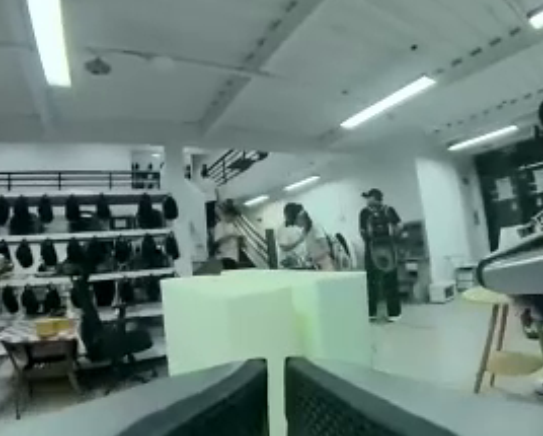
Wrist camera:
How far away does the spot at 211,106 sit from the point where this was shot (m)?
The spot at 211,106 sits about 3.523 meters away.

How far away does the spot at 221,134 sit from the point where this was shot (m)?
The spot at 221,134 sits about 4.163 meters away.

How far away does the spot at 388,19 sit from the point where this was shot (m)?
The spot at 388,19 sits about 2.208 meters away.

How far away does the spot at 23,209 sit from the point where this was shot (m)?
The spot at 23,209 sits about 2.417 meters away.

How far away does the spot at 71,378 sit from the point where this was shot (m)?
The spot at 71,378 sits about 1.955 meters away.

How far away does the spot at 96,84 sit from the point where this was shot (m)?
The spot at 96,84 sits about 2.666 meters away.

